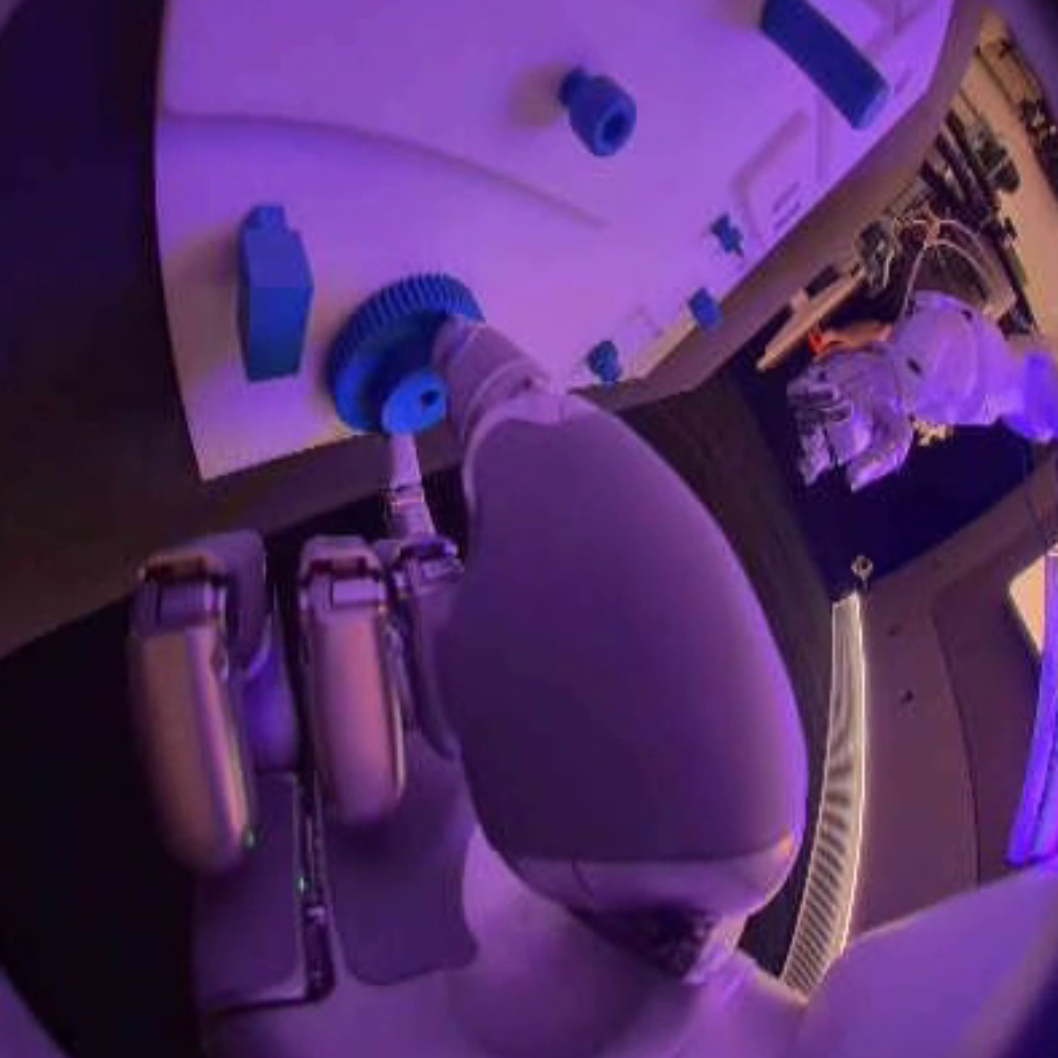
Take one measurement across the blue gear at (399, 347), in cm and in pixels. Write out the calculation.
Real size ≈ 5.3 cm
Opposite edges: (364, 431), (432, 273)
Size in the image = √((432 − 364)² + (431 − 273)²) = 172 px
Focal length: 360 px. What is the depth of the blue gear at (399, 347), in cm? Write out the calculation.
Depth = focal length × real size / size in the image = 360 × 5.3 / 172 = 11.1 cm
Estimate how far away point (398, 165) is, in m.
0.068
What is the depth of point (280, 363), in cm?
6.7
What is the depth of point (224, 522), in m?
0.151
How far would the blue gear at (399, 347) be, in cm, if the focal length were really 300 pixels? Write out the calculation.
Depth = focal length × real size / size in the image = 300 × 5.3 / 172 = 9.2 cm
